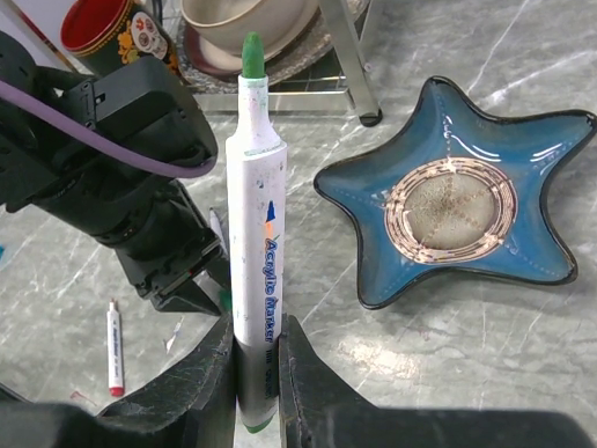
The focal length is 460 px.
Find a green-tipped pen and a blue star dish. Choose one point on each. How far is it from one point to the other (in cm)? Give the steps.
Green-tipped pen: pixel (256, 168), depth ≈ 9.2 cm
Blue star dish: pixel (359, 185), depth ≈ 41.6 cm
Offset across the image ≈ 9.9 cm
Depth offset = 41.6 - 9.2 = 32.4 cm
Total distance = √(offset across the image² + depth offset²) = √(9.9² + 32.4²) = 33.9 cm
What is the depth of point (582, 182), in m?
0.354
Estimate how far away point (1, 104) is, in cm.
21.9
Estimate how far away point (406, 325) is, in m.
0.367
